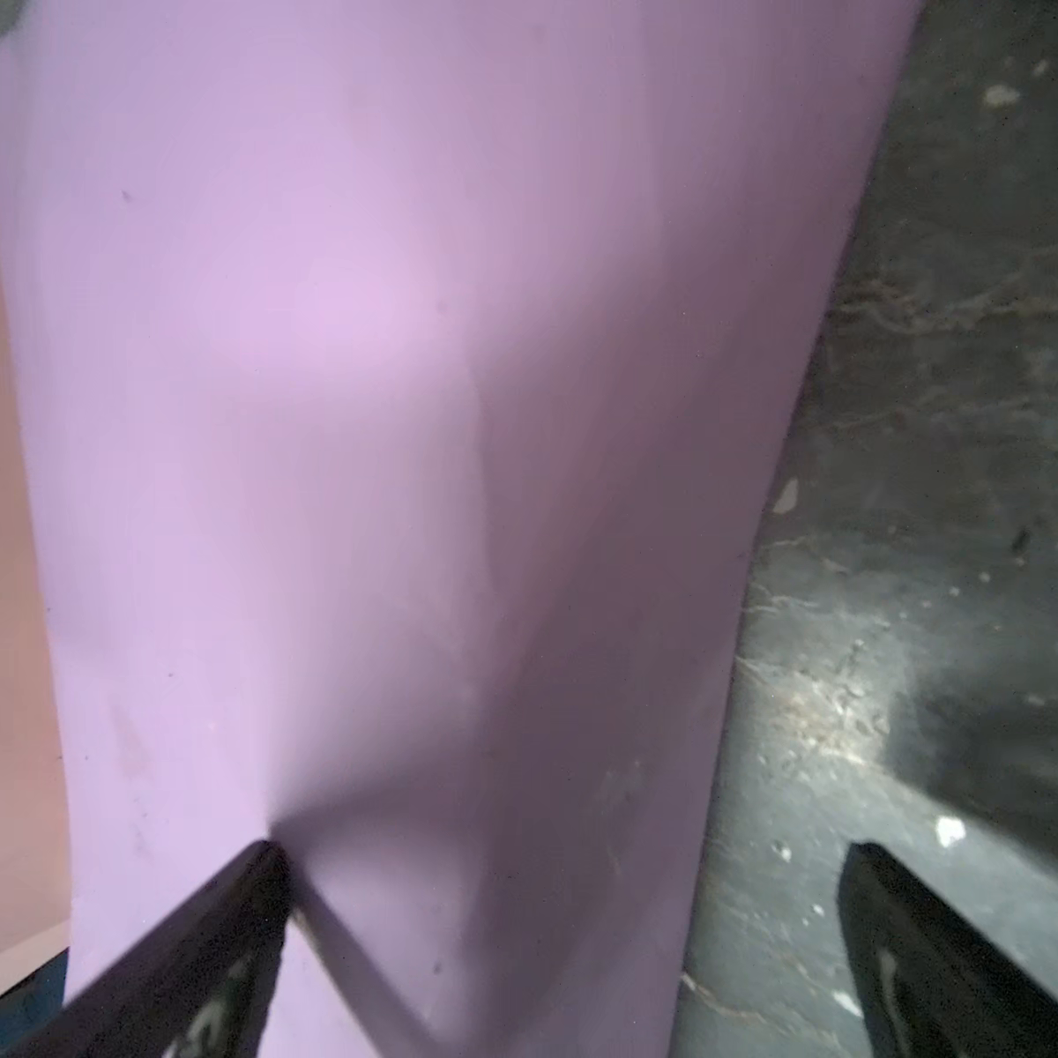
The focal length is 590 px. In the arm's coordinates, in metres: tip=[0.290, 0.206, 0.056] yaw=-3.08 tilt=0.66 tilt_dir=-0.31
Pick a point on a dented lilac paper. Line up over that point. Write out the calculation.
Dented lilac paper: at (421, 262)
Spot straight below the gripper: (691, 726)
Offset right in the picture ≈ 0.004 m
Offset up in the picture ≈ 0.081 m
Picture right, in the arm's axes = (cos(yaw), sin(yaw)) = (cos(-3.08), sin(-3.08)) = (-0.998, -0.062)
Picture up, in the arm's axes = (-sin(yaw), cos(yaw)) = (0.062, -0.998)
Move = offset right × picture right + offset up × picture up = 0.004 × (-0.998, -0.062) + 0.081 × (0.062, -0.998) = (0.001, -0.081) m
Goal = tip + move = (0.290, 0.206) + (0.001, -0.081) = (0.291, 0.125) m
Distance to move = √(0.001² + (-0.081)²) = 0.081 m
Already lined up (within 0.02 m)? 0.081 ≥ 0.02, so no
